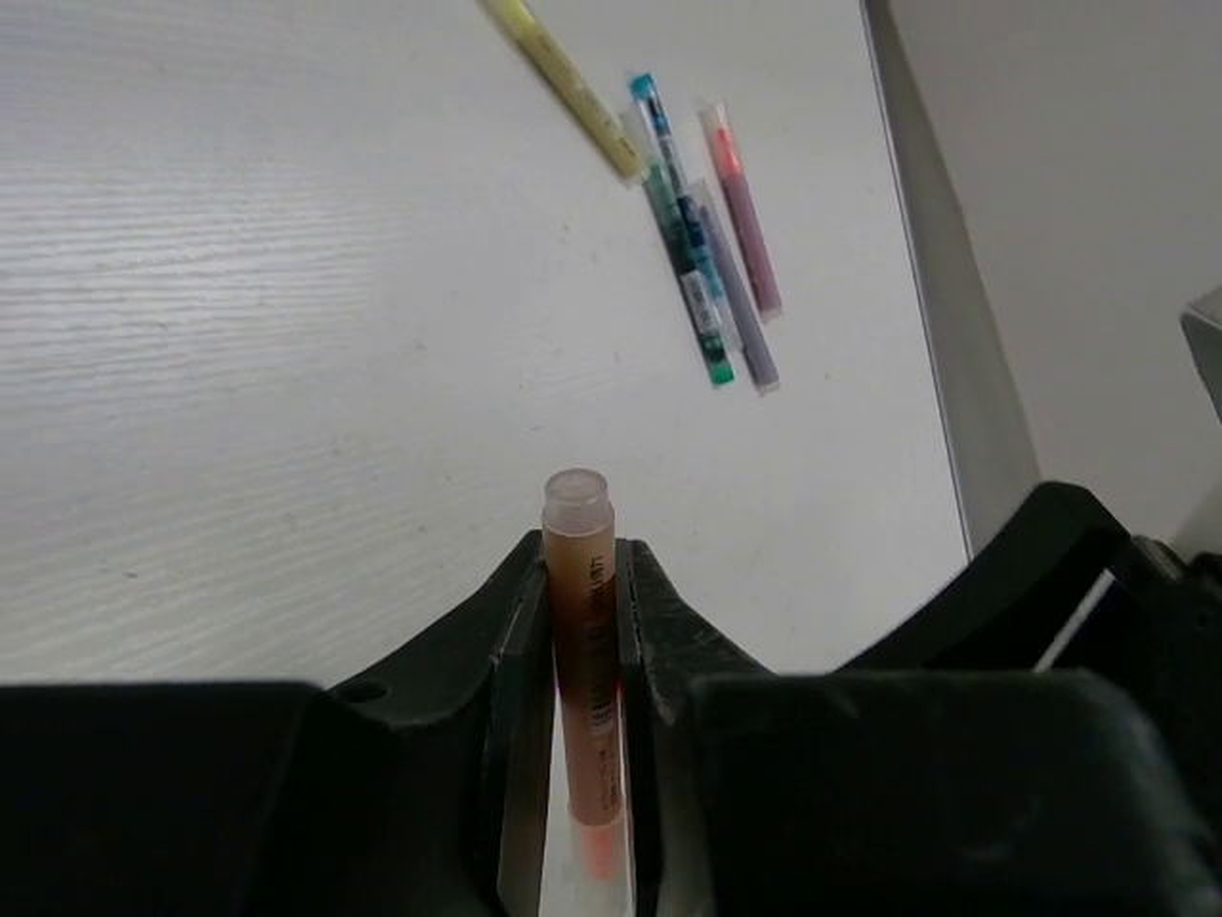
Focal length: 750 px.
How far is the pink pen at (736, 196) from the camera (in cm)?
40.9
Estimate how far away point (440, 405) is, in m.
0.267
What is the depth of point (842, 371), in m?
0.495
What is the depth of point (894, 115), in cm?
61.9
